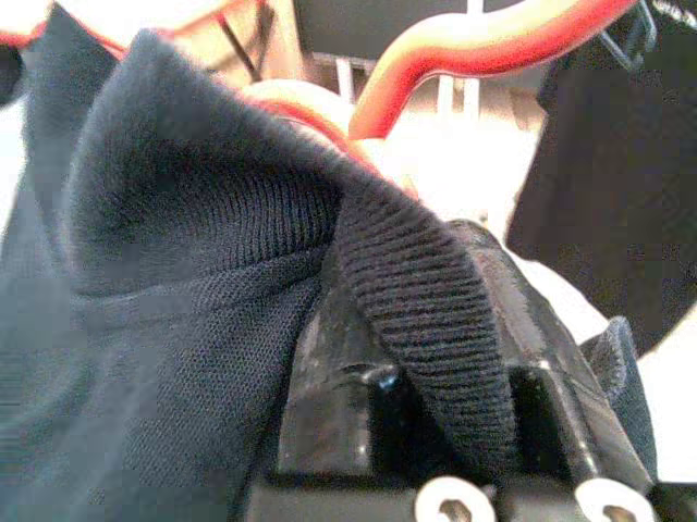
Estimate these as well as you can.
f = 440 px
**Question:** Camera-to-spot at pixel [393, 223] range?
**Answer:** 0.059 m

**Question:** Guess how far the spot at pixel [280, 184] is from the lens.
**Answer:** 0.073 m

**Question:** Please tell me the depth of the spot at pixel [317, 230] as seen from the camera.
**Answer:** 0.076 m

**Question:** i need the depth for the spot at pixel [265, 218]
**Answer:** 0.076 m

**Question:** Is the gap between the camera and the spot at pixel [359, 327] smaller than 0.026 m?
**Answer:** No

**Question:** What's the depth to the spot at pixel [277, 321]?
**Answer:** 0.076 m

